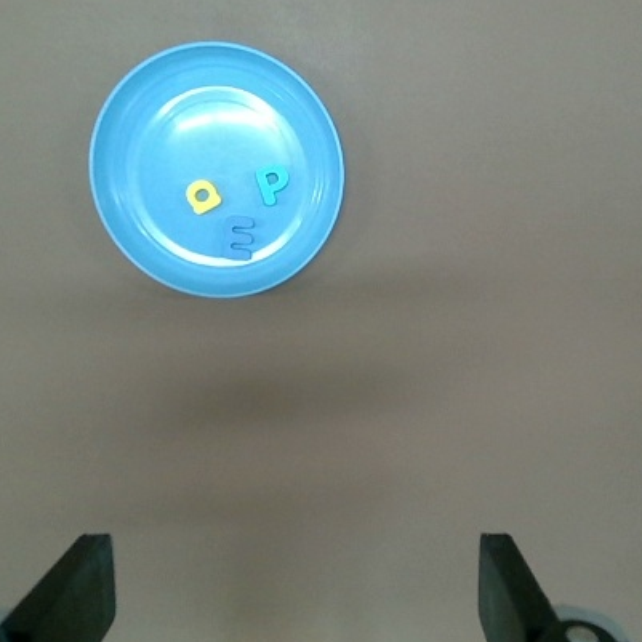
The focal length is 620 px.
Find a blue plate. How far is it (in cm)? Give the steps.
Pixel: (216, 157)
Opposite edges: (125, 78), (308, 261)
Size in the image = sqrt((308 - 125)^2 + (261 - 78)^2) = 259 px
True size: about 19.7 cm
Depth = focal length * true size / size in the image = 620 * 19.7 / 259 = 47.2 cm
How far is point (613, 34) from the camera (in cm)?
51.4
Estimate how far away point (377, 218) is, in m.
0.533
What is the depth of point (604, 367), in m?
0.591
